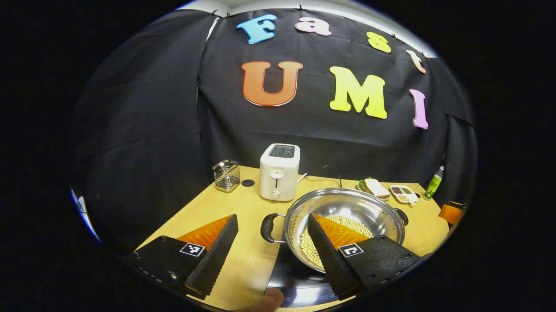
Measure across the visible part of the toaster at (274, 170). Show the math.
Physical size ≈ 11.0 cm
Edge pixels: (260, 169), (297, 174)
Size in the image = √((297 - 260)² + (174 - 169)²) = 37 px
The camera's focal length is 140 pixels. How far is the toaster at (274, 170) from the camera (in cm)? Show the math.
Distance from the camera = focal length × physical size / size in the image = 140 × 11.0 / 37 = 41.6 cm
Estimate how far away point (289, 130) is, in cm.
67.3
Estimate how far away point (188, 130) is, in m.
0.595
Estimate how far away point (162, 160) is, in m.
0.496
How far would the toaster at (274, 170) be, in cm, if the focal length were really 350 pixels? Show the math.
Distance from the camera = focal length × physical size / size in the image = 350 × 11.0 / 37 = 104.1 cm
